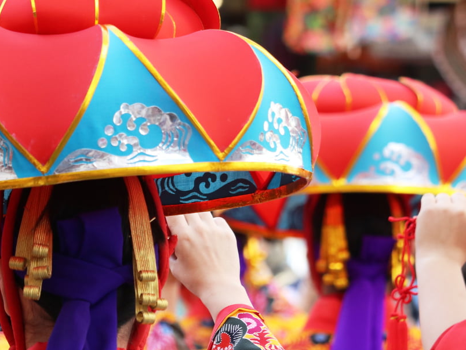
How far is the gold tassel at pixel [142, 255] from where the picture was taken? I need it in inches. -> Approximately 54.9 inches.
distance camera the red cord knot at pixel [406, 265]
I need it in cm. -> Around 194.6 centimetres.
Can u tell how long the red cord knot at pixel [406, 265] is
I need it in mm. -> It's about 142 millimetres long.
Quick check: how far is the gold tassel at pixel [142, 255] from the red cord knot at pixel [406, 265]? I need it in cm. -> Close to 68.0 centimetres.
